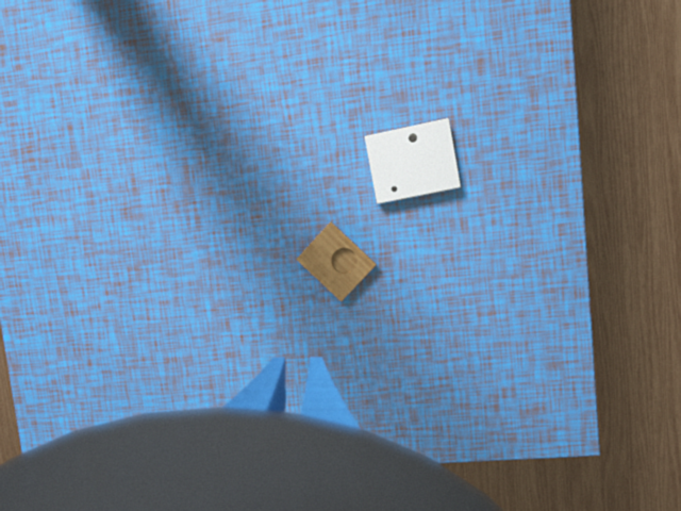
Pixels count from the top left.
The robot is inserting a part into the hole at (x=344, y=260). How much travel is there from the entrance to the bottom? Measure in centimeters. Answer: approx. 0.6 centimetres
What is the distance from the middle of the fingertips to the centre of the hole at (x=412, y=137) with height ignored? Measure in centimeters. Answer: approx. 13.7 centimetres
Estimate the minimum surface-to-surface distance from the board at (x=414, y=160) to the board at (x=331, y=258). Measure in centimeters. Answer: approx. 4.3 centimetres
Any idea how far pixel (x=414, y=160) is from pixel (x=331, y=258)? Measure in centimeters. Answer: approx. 12.2 centimetres
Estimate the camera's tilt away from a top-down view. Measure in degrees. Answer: approx. 7 degrees
